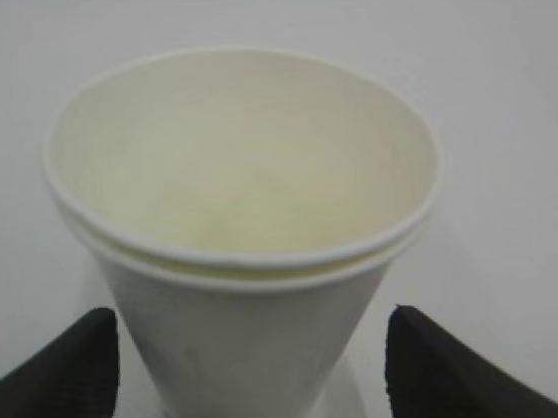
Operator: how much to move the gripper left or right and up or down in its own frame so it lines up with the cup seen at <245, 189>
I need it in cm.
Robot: left: 0.2, up: 2.7
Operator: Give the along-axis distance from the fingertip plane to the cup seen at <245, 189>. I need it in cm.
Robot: 3.7
